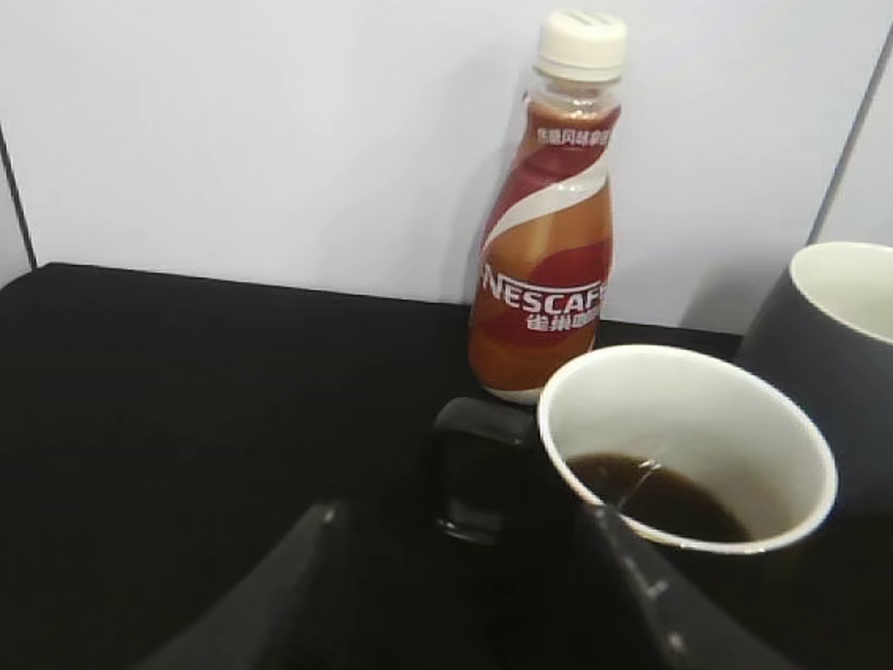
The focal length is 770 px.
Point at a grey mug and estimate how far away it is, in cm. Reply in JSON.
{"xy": [846, 335], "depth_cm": 27.3}
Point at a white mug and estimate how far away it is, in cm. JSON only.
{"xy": [679, 409], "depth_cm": 24.3}
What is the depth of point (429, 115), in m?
0.36
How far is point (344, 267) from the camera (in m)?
0.41
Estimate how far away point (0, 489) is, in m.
0.29
